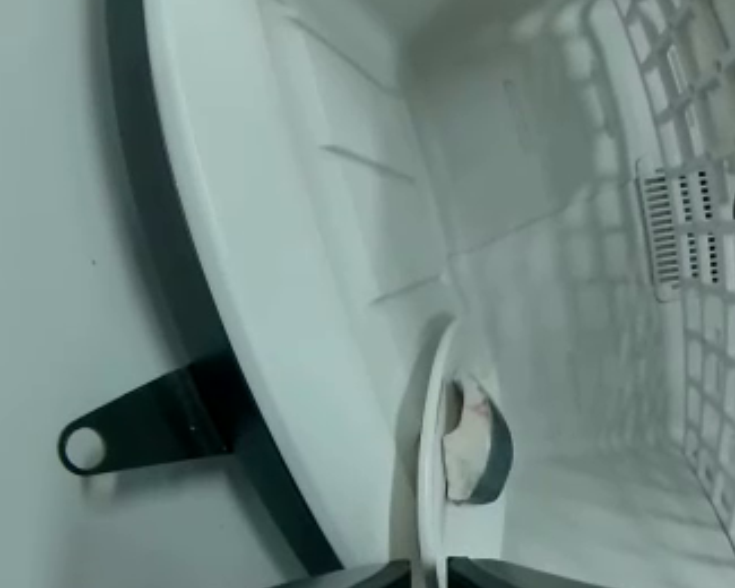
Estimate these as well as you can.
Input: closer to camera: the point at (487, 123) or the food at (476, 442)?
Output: The food at (476, 442).
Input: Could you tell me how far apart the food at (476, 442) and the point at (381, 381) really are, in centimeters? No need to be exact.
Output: Around 5 cm.
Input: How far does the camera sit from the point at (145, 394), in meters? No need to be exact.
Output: Around 0.09 m.
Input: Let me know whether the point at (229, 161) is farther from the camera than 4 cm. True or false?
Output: True.
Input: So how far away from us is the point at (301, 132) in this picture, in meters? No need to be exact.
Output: Around 0.13 m.
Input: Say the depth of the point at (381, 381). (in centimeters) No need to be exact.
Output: Around 13 cm.
